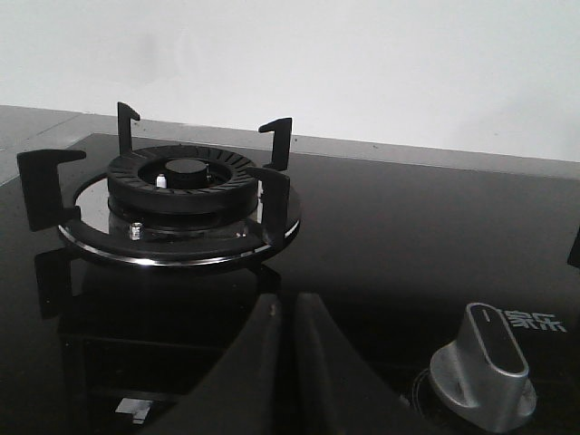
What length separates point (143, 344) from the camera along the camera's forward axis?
8.18 inches

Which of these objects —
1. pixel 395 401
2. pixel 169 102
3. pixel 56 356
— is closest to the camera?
pixel 395 401

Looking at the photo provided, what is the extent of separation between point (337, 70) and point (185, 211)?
1.127 feet

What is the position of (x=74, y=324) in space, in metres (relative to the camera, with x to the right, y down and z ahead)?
(-0.103, 0.060, 0.216)

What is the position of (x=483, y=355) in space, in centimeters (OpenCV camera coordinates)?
(7.7, 6.2, 18.0)

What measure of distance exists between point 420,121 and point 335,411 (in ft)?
1.822

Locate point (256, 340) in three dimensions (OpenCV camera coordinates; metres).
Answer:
(-0.007, 0.027, 0.086)

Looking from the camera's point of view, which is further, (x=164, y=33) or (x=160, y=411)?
(x=164, y=33)

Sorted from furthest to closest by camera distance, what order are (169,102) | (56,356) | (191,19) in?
1. (169,102)
2. (191,19)
3. (56,356)

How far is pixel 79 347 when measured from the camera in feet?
0.666

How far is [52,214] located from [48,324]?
86mm

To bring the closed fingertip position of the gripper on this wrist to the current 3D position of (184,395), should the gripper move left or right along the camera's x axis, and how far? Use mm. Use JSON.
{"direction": "left", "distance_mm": 43}

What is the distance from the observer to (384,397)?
72 millimetres

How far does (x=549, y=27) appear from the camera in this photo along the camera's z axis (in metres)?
0.534

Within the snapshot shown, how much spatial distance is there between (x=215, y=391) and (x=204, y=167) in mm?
273

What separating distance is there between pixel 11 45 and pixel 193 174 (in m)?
0.398

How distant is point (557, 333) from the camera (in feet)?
0.796

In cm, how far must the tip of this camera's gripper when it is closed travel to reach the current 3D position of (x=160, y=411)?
9.2

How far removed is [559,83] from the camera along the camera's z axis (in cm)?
55.9

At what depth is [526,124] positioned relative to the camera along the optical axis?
58.0 cm

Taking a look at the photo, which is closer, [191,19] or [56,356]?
[56,356]

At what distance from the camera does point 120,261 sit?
0.870ft

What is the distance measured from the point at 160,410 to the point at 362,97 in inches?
18.47

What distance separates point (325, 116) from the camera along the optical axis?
0.580 meters

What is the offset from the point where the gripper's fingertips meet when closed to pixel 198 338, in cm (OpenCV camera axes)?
(-4.3, 3.4, 9.9)

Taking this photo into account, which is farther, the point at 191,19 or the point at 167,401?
the point at 191,19

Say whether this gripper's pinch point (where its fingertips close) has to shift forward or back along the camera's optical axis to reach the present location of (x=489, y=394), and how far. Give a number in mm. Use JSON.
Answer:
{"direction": "forward", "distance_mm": 59}
